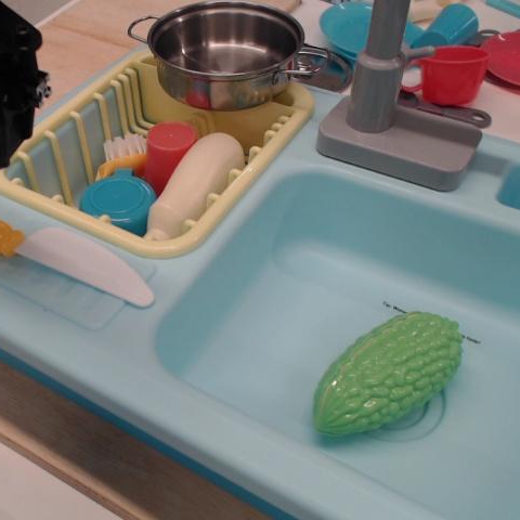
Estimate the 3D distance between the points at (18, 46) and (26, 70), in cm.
1.3
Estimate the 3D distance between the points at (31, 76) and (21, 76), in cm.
0.6
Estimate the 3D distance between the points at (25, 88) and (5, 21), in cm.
2.4
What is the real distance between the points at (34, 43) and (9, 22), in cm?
1.6
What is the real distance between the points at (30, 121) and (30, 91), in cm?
3.8
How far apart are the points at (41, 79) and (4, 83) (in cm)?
1.4
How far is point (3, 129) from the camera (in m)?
0.26
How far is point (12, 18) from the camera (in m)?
0.24
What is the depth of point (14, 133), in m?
0.29
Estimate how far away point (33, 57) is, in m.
0.24
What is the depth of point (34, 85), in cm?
24.8
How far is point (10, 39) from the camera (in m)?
0.23
